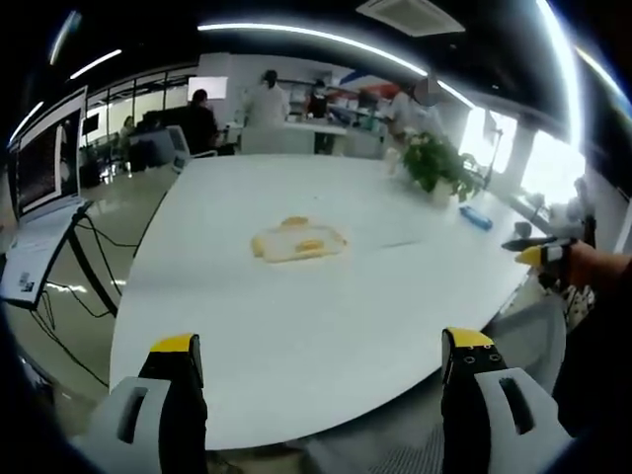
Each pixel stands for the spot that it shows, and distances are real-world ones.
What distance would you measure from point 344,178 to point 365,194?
169 mm

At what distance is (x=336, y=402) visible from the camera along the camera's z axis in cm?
20.0

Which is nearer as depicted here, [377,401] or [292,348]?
[377,401]

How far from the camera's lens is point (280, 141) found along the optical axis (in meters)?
1.128

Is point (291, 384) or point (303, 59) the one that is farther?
point (303, 59)

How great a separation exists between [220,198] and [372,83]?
6289 millimetres

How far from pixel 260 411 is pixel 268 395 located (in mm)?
25

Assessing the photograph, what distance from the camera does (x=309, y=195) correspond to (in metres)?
0.685

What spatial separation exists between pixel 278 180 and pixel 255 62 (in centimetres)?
492.5

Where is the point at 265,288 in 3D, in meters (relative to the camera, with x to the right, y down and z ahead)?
(-0.097, 0.089, 0.343)

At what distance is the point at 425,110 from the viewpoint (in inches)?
53.88

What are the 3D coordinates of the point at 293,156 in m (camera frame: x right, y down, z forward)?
(-0.162, -0.461, 1.133)

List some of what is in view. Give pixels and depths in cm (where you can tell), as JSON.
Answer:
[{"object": "white tabletop", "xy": [296, 326], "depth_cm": 29.2}, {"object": "clear plastic food container", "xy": [297, 240]}]

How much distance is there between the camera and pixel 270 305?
1.035 feet

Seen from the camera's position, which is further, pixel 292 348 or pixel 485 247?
pixel 485 247

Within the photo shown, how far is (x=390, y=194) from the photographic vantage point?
0.827 metres

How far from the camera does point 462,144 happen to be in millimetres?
4685

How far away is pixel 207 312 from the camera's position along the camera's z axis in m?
0.279
